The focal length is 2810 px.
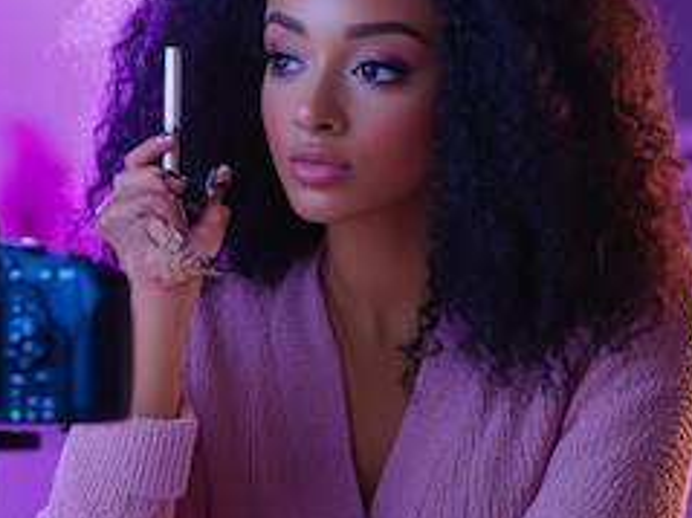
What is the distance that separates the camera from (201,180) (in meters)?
2.08

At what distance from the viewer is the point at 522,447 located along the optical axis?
202 centimetres

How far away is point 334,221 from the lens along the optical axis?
208 cm

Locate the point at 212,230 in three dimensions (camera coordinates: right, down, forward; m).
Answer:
(-0.10, -0.02, 2.03)

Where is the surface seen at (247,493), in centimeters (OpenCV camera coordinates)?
(-7, 17, 208)

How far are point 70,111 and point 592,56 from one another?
50 cm

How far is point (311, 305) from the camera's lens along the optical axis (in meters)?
2.14

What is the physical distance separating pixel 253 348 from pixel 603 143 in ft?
1.01

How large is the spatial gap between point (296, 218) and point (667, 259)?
0.30 metres

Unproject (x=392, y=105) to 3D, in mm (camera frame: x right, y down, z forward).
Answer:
(33, -110, 2022)

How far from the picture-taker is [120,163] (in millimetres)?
2208

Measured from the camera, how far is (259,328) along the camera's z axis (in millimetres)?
2140

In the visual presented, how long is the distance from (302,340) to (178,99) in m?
0.26

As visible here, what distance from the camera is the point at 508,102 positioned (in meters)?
2.02

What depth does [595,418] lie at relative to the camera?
6.45 feet

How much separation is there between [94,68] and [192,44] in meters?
0.14

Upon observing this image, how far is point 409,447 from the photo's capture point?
2064 millimetres

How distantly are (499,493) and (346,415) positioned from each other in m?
0.15
